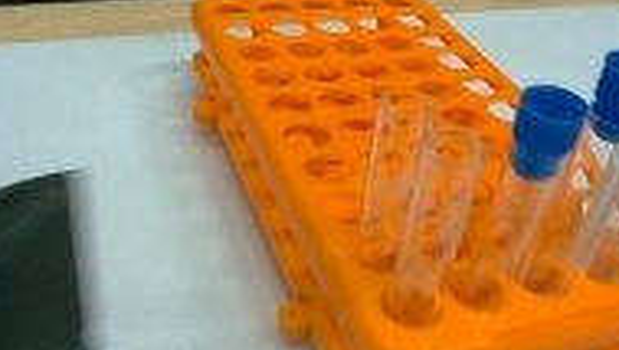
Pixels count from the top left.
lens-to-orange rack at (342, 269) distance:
8 inches
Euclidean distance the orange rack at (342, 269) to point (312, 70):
5 inches
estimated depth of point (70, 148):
13 inches
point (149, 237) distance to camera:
11 inches
